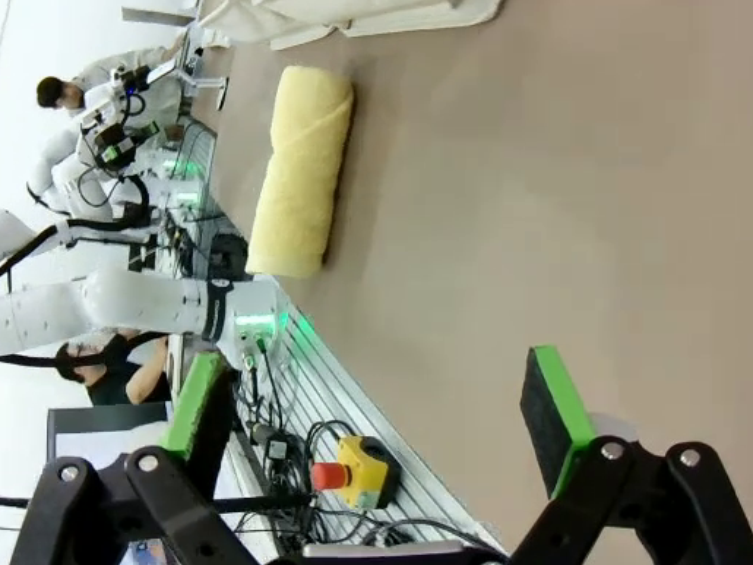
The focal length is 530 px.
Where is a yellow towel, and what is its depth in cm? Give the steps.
Location: (315, 98)
Endpoints: (282, 275), (320, 69)
Span in the image = sqrt((320 - 282)**2 + (275 - 69)**2) = 209 px
Physical span ~ 20.9 cm
Depth = focal length * physical span / span in the image = 530 * 20.9 / 209 = 53.0 cm
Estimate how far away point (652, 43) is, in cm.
24.7
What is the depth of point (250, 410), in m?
1.111
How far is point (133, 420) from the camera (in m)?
1.234
